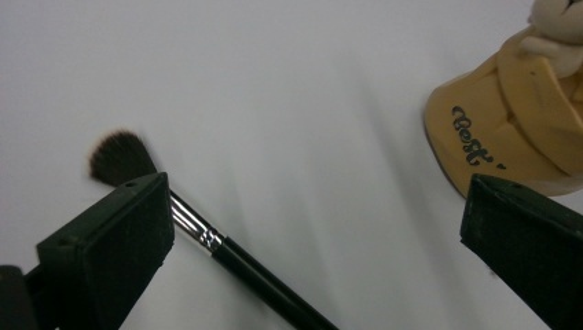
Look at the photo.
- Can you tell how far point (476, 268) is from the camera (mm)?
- about 161 millimeters
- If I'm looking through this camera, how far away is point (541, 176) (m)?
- about 0.129 meters
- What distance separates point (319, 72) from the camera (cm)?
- about 19.2 centimeters
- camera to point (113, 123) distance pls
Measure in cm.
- about 15.7 centimeters
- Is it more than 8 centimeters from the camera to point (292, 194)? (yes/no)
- yes
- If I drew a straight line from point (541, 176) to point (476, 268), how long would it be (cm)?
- about 6.1 centimeters
